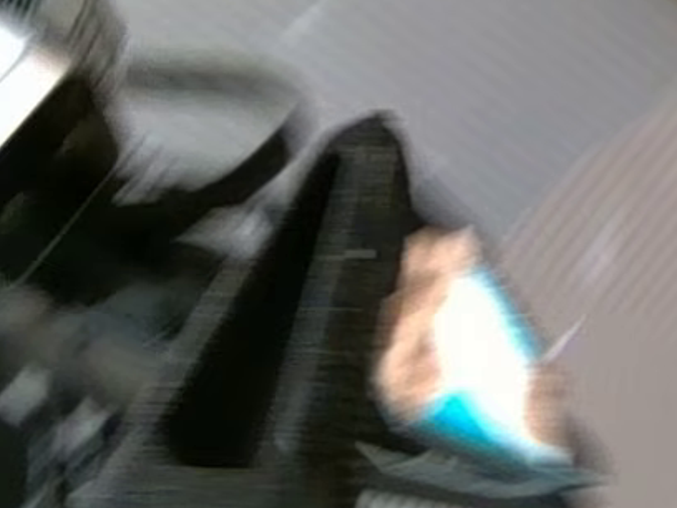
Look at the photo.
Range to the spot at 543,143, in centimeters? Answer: 73.2 cm
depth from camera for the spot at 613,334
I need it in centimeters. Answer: 78.9 cm
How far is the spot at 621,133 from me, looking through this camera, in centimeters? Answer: 72.6 cm
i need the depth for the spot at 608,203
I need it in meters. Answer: 0.748 m
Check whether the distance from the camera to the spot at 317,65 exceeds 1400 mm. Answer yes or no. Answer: no
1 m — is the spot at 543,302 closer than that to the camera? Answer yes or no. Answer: yes
